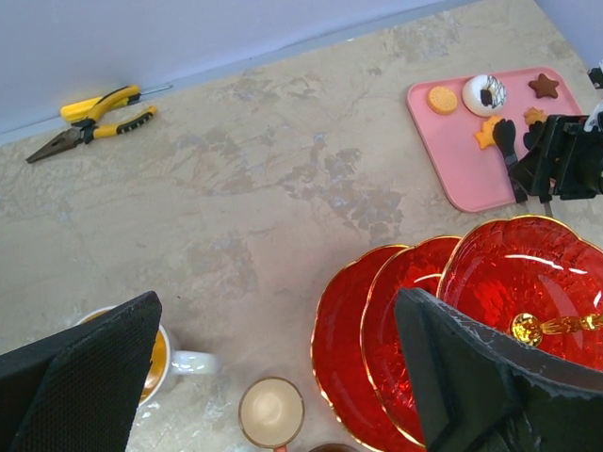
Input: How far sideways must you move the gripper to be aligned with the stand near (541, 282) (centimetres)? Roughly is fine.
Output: right 18cm
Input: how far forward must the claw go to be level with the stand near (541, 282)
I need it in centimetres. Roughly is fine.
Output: ~9cm
